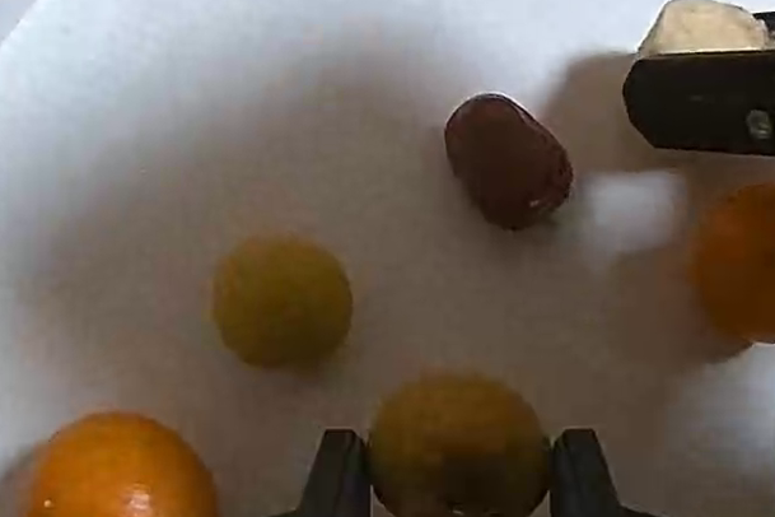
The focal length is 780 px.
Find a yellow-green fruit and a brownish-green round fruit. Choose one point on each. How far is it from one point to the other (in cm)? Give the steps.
Yellow-green fruit: at (283, 301), depth: about 12.8 cm
Brownish-green round fruit: at (461, 470), depth: about 10.9 cm
Difference in the image plane: about 3.8 cm
Depth difference = 12.8 - 10.9 = 1.9 cm
Straight-line distance = sqrt(difference in the image plane^2 + depth difference^2) = sqrt(3.8^2 + 1.9^2) = 4.2 cm
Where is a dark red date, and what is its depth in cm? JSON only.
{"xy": [508, 161], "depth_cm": 14.7}
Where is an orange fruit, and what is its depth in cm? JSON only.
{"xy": [120, 508], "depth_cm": 10.3}
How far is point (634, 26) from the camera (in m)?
0.18
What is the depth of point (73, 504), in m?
0.10
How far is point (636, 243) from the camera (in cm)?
16.2
